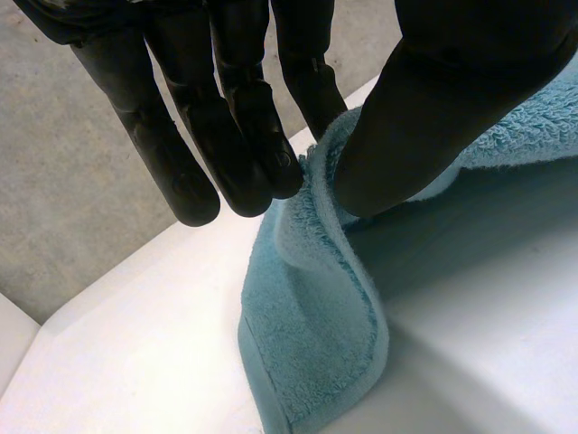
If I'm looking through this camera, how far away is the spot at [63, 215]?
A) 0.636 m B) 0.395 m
A
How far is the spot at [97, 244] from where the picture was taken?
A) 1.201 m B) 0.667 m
B
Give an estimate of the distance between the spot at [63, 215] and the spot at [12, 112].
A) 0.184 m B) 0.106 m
A
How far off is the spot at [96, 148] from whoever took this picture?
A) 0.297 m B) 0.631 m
B
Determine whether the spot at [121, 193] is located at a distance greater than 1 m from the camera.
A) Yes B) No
B
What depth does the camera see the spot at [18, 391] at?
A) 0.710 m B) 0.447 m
B
